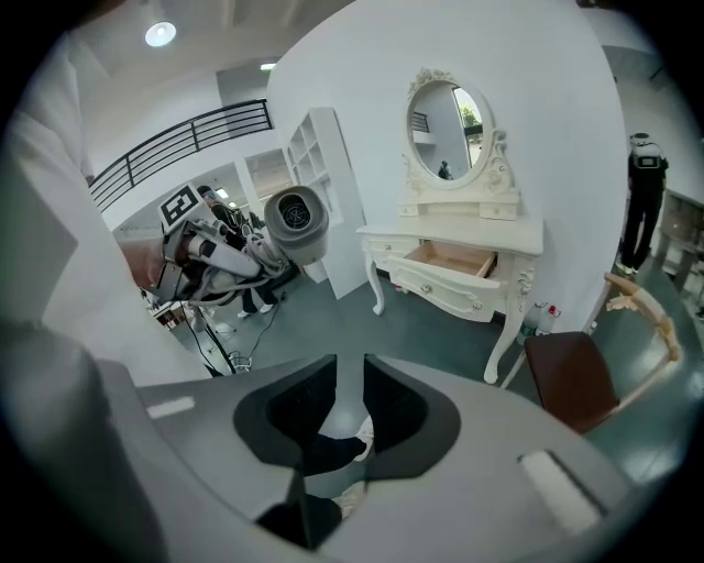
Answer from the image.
How far does the camera sit from the drawer located at <454, 261>? Use cm. Reply in plain English.
I'd estimate 67.6 centimeters.
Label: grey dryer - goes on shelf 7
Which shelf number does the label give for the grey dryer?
The label says the grey dryer goes on shelf 7.
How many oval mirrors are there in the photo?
There is one oval mirror.
I want to know how far the hair dryer located at <295, 222> is from the camera. Use cm. Reply in plain English.
It's 16.7 centimeters away.
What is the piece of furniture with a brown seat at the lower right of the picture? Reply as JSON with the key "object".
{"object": "chair"}
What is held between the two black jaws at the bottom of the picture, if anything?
Nothing, it's empty
quick check: the point at <200, 229> or the point at <300, 133> closer to cam? Reply in plain English.
Closer: the point at <200, 229>
